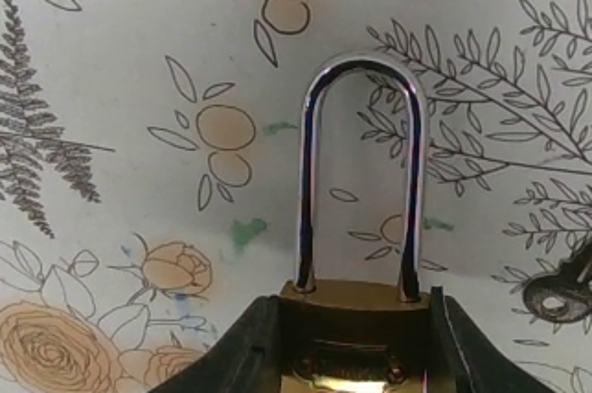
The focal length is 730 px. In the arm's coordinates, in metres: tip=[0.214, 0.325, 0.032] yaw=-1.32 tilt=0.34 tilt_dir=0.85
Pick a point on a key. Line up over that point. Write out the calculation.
Key: pixel (557, 298)
Spot straight below the gripper: (357, 315)
Offset right in the image ≈ 0.041 m
Offset up in the image ≈ -0.004 m
Image right, in the arm's axes = (cos(yaw), sin(yaw)) = (cos(-1.32), sin(-1.32)) = (0.248, -0.969)
Image up, in the arm's axes = (-sin(yaw), cos(yaw)) = (0.969, 0.248)
Move = offset right × image right + offset up × image up = 0.041 × (0.248, -0.969) + (-0.004) × (0.969, 0.248) = (0.006, -0.041) m
New position = tip + move = (0.214, 0.325) + (0.006, -0.041) = (0.220, 0.284) m
Distance to move = √(0.006² + (-0.041)²) = 0.041 m
Lined up to begin with (within 0.02 m)? 0.041 ≥ 0.02, so no
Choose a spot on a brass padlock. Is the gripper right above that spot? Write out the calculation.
Brass padlock: pixel (353, 335)
Spot straight below the gripper: (357, 315)
Offset right in the image ≈ 0.001 m
Offset up in the image ≈ 0.006 m (measured parallel to the ground, though from here the point appears below the landing spot)
Image right, in the arm's axes = (cos(yaw), sin(yaw)) = (cos(-1.32), sin(-1.32)) = (0.248, -0.969)
Image up, in the arm's axes = (-sin(yaw), cos(yaw)) = (0.969, 0.248)
Move = offset right × image right + offset up × image up = 0.001 × (0.248, -0.969) + 0.006 × (0.969, 0.248) = (0.006, 0.001) m
New position = tip + move = (0.214, 0.325) + (0.006, 0.001) = (0.220, 0.326) m
Distance to move = √(0.006² + 0.001²) = 0.006 m
Lined up (within 0.02 m)? 0.006 < 0.02, so yes
